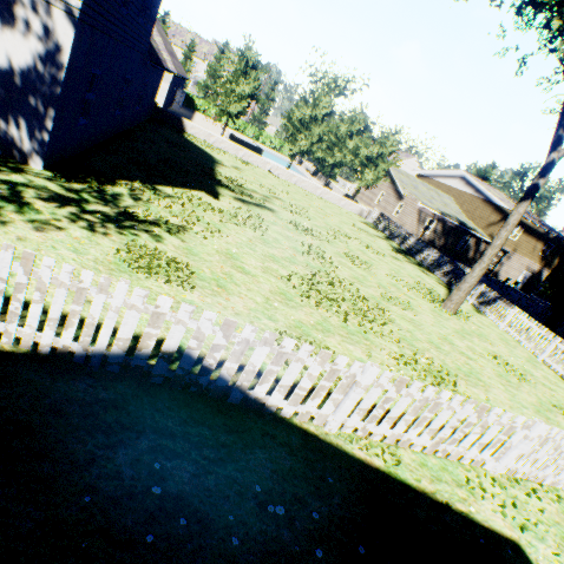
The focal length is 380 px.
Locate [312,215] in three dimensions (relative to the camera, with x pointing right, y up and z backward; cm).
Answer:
(178, 398, -2277)

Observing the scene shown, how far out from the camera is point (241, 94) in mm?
29174

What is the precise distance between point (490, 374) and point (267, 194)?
1465 centimetres

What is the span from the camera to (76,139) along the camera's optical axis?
36.4ft

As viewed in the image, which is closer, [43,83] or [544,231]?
[43,83]

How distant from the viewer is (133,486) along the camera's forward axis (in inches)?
141

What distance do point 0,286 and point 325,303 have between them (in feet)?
25.8

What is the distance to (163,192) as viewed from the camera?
40.8ft

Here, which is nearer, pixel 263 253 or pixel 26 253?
pixel 26 253

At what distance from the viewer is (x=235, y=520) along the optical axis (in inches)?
149

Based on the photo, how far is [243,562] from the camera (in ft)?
11.4

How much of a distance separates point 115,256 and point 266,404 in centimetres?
419

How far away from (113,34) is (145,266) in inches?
321

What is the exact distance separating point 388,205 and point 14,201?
41.0 metres

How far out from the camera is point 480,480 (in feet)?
21.2

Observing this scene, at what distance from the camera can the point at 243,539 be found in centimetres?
366

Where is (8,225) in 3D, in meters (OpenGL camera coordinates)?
(-4.78, 0.98, -6.40)

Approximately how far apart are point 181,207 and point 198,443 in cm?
903

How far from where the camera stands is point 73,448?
11.8 ft

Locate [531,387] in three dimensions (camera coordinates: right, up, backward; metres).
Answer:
(8.29, -3.52, -12.93)

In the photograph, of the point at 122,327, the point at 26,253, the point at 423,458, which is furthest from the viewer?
the point at 423,458

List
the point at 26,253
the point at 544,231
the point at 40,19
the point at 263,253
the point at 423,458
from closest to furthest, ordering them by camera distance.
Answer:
the point at 26,253
the point at 423,458
the point at 40,19
the point at 263,253
the point at 544,231

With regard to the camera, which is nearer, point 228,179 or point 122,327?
point 122,327
